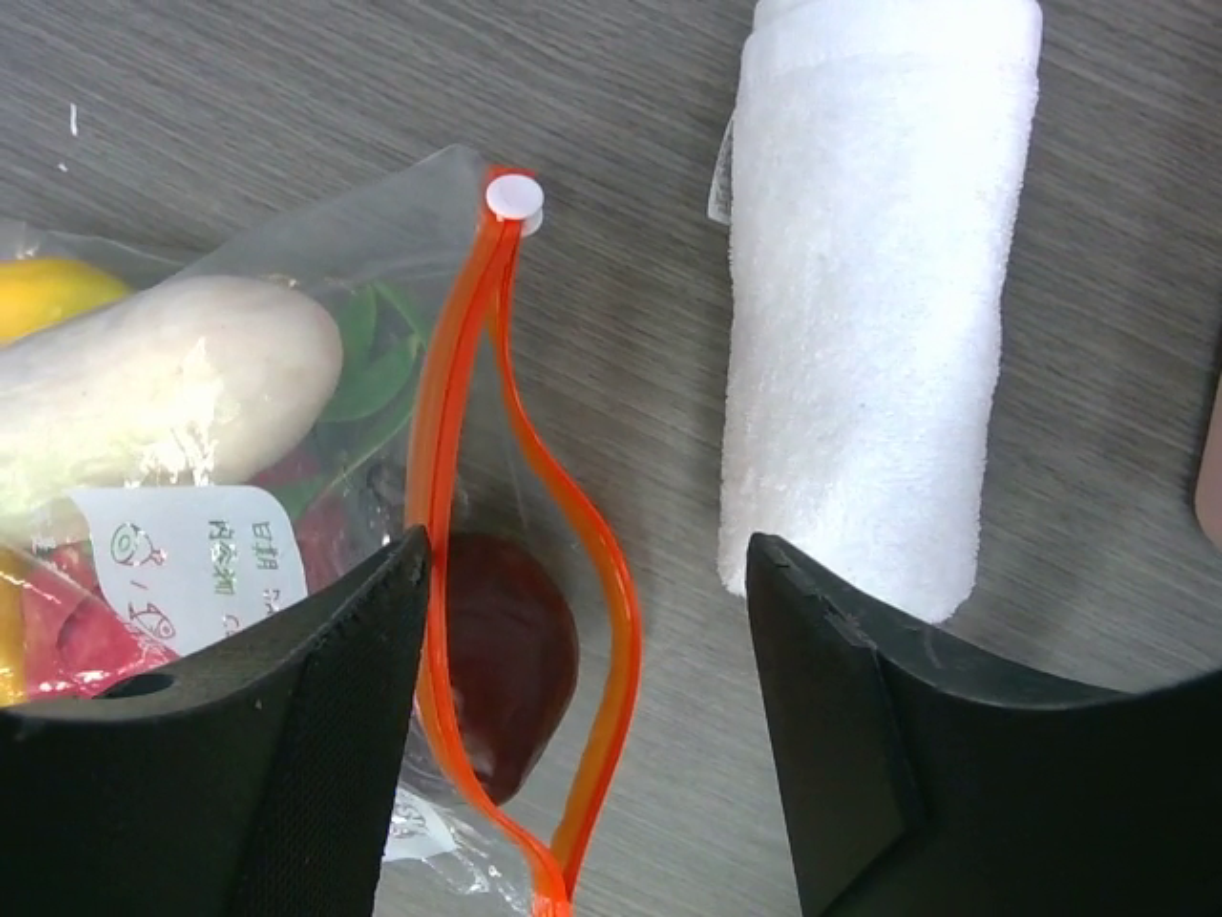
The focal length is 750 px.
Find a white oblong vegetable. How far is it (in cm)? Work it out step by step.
Pixel: (197, 381)
Opposite edges: (125, 301), (186, 484)
Apparent span = √((186 − 125)² + (484 − 301)²) = 193 px
Real span ≈ 4.8 cm
Distance from the camera = focal length × real span ÷ apparent span = 750 × 4.8 ÷ 193 = 18.7 cm
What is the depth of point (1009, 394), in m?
0.26
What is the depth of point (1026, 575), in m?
0.27
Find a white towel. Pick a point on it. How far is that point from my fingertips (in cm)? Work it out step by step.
Where the fingertips would meet: pixel (595, 554), depth ≈ 14.9 cm
White towel: pixel (884, 113), depth ≈ 19.2 cm
Ahead = object depth − fingertip depth = 19.2 − 14.9 = 4.3 cm
Right of the fingertips ≈ 7.4 cm
Down from the fingertips ≈ -10.8 cm
Total distance = √(ahead² + right² + down²) = √(4.3² + 7.4² + (-10.8)²) = 13.8 cm
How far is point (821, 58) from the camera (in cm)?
19.8
